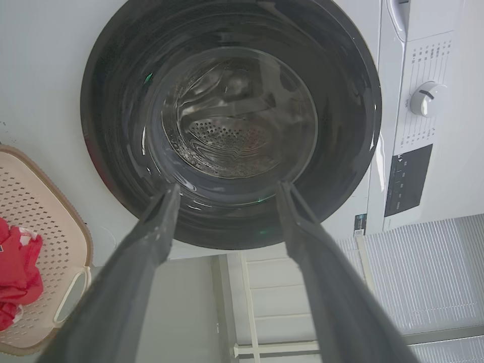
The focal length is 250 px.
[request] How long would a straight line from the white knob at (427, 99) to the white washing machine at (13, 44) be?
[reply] approximately 0.69m
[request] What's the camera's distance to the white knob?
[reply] approximately 0.40m
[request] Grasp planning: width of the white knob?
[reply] approximately 0.06m
